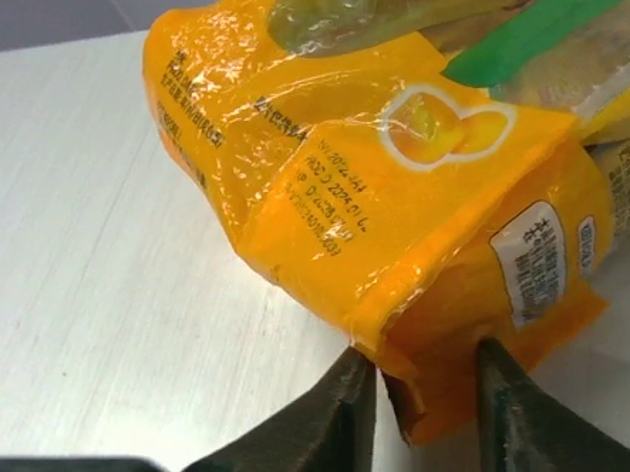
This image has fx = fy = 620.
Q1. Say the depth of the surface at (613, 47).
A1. Approximately 0.107 m.

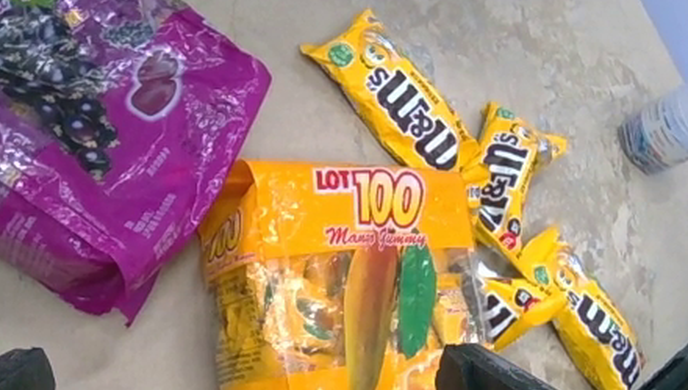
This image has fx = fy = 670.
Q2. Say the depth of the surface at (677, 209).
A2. Approximately 0.615 m.

